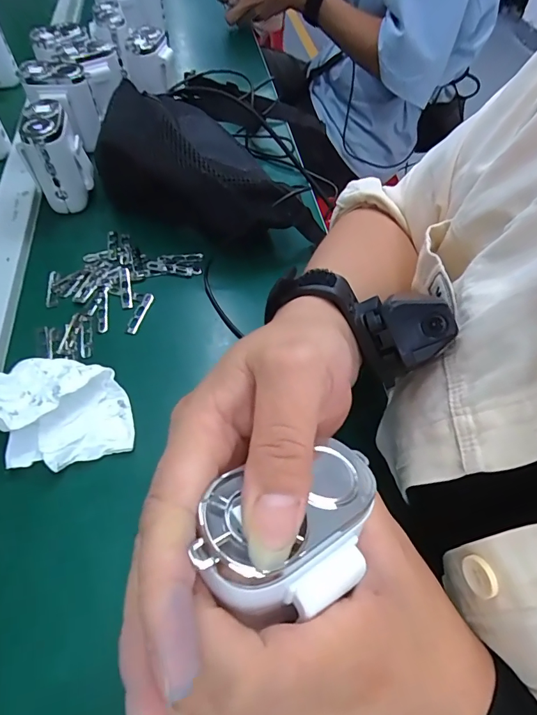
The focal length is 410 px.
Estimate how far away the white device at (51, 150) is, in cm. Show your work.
Edges: (26, 104), (84, 210)
Physical size ~ 12.1 cm
Apparent size = sqrt((84 - 26)**2 + (210 - 104)**2) = 121 px
Depth = focal length * physical size / apparent size = 410 * 12.1 / 121 = 41.0 cm
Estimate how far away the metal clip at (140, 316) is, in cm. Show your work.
Edges: (147, 293), (133, 335)
Physical size ~ 3.9 cm
Apparent size = sqrt((147 - 133)**2 + (335 - 293)**2) = 44 px
Depth = focal length * physical size / apparent size = 410 * 3.9 / 44 = 36.3 cm
